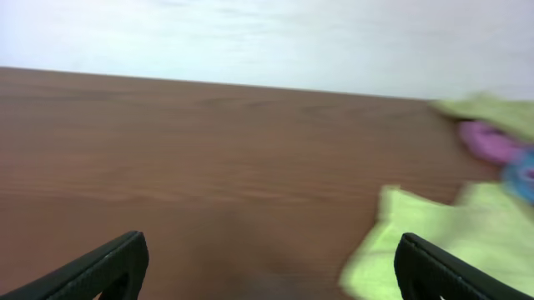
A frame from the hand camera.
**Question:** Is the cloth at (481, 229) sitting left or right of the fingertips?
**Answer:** right

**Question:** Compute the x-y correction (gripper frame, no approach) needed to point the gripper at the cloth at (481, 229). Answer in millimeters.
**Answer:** 274 right, 171 down

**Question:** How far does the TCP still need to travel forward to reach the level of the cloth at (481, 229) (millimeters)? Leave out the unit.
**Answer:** 195

